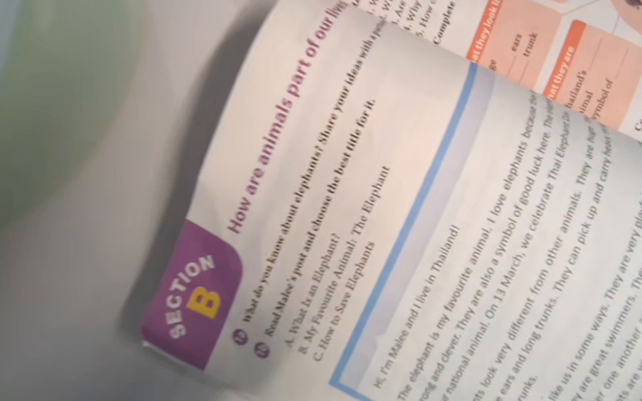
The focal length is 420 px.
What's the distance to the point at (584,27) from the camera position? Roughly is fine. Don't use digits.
One hundred fifty-seven millimetres.
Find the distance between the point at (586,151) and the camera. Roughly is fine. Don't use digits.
One hundred thirty-five millimetres.
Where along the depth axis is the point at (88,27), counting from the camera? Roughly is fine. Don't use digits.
One hundred eighty-four millimetres.
